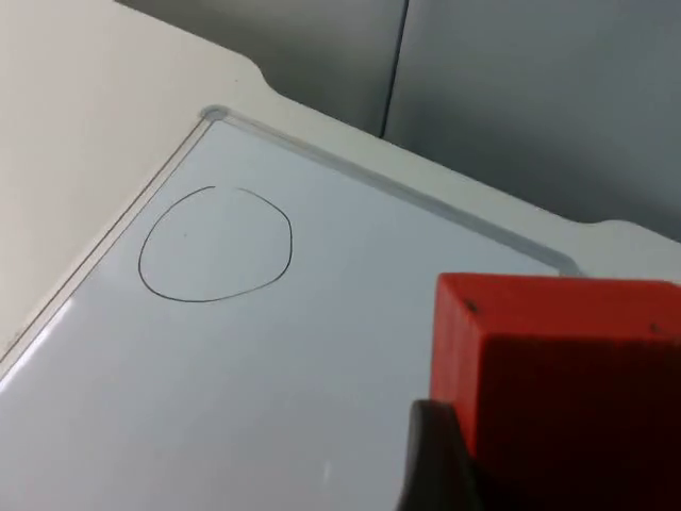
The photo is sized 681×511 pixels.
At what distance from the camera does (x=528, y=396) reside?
9.5 cm

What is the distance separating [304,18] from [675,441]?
0.663 meters

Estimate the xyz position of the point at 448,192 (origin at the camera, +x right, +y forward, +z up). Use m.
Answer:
(0.106, 0.634, 0.080)

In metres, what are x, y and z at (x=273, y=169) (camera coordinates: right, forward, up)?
(-0.063, 0.625, 0.100)

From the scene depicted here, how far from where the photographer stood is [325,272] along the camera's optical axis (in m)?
0.572

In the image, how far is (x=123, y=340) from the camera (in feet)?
1.722

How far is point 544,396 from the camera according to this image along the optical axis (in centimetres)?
9.5

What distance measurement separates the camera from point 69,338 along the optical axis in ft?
1.714

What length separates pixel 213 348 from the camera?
0.527 metres

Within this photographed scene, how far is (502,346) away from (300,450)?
42.1 centimetres

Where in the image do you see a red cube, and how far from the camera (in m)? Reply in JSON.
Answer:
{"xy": [564, 384], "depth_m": 0.095}

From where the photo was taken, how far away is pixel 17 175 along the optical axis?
23.75 inches

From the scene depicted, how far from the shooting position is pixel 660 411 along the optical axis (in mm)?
96

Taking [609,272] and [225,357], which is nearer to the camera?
[225,357]

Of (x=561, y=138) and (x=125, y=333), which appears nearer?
(x=125, y=333)

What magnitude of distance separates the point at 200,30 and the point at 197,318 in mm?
415

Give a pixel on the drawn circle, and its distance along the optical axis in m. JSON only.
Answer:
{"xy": [214, 245], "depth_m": 0.576}

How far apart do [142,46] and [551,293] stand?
2.240 ft

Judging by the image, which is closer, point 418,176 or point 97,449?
point 97,449
